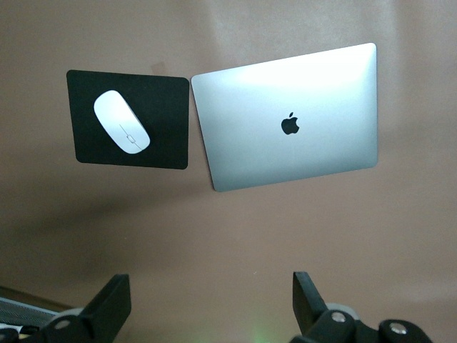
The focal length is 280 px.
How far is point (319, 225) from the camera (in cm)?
54.9
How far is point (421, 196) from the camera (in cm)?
52.8
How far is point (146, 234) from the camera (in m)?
0.559
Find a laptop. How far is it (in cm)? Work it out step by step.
Location: (294, 118)
Edge pixels: (203, 135), (376, 103)
Size in the image = sqrt((376 - 203)^2 + (135 - 103)^2) = 176 px
Real size: about 30.2 cm
Depth = focal length * real size / size in the image = 280 * 30.2 / 176 = 48.0 cm
